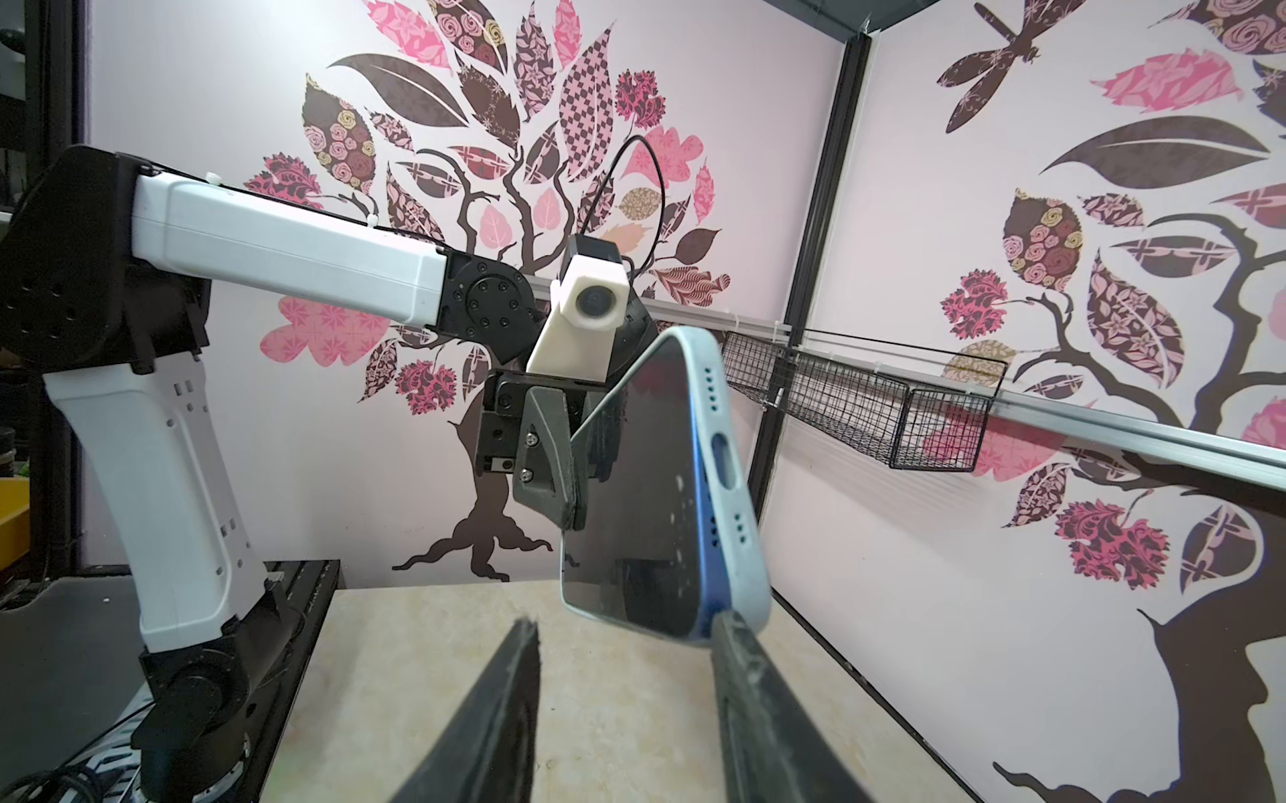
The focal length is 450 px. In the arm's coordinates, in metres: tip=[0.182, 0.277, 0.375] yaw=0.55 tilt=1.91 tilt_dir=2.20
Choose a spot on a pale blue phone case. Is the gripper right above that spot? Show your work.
Pale blue phone case: pixel (731, 445)
Where the gripper would land: below the picture
Offset right in the picture ≈ 0.018 m
Offset up in the picture ≈ 0.012 m
Picture right, in the arm's axes = (cos(yaw), sin(yaw)) = (cos(0.55), sin(0.55)) = (0.853, 0.523)
Picture up, in the arm's axes = (-sin(yaw), cos(yaw)) = (-0.523, 0.853)
Move = offset right * picture right + offset up * picture up = 0.018 * (0.853, 0.523) + 0.012 * (-0.523, 0.853) = (0.009, 0.020) m
Target = tip + move = (0.182, 0.277) + (0.009, 0.020) = (0.191, 0.297) m
Length of the move = sqrt(0.009^2 + 0.020^2) = 0.022 m
Lined up (within 0.02 m)? 0.022 >= 0.02, so no
